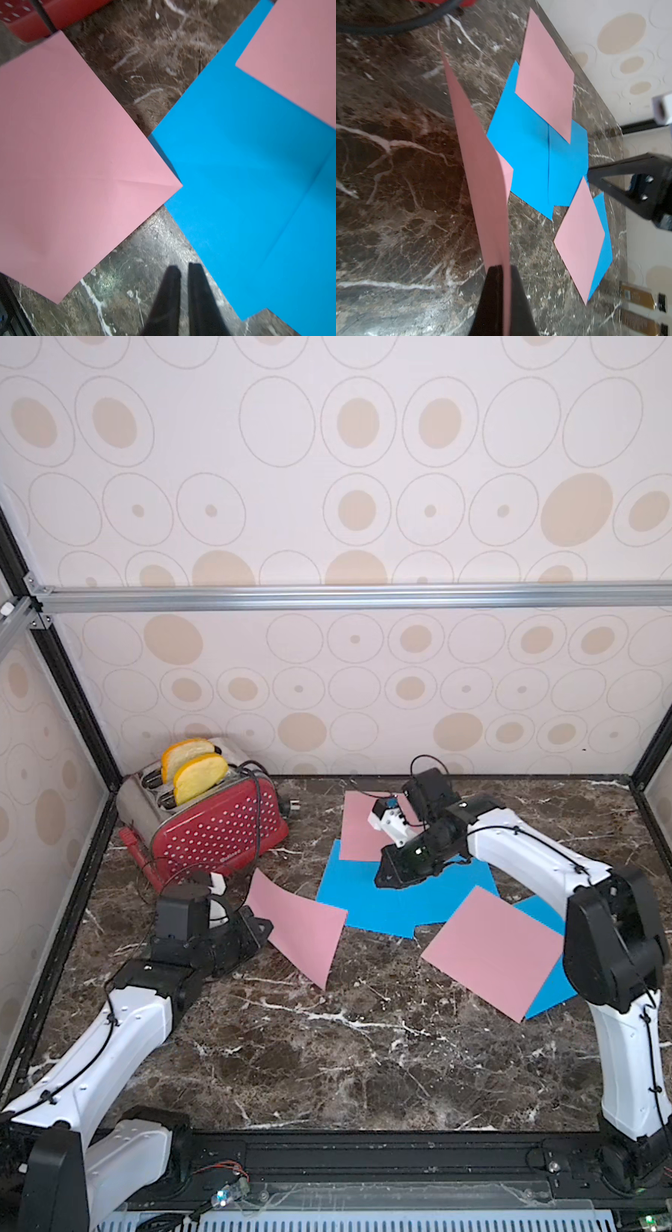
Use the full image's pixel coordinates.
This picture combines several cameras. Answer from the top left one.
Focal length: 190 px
How far is it, along the gripper's heading, from the fingertips to the blue paper seen at (265, 175)?
(A) 14.9 centimetres
(B) 8.1 centimetres
(C) 2.4 centimetres
(D) 4.4 centimetres
(B) 8.1 centimetres
For alignment with the blue paper seen at (265, 175), how should the TCP move across and up or down in its own frame?
(A) 7.0 centimetres left and 1.0 centimetres up
(B) 7.0 centimetres right and 1.0 centimetres up
(B) 7.0 centimetres right and 1.0 centimetres up
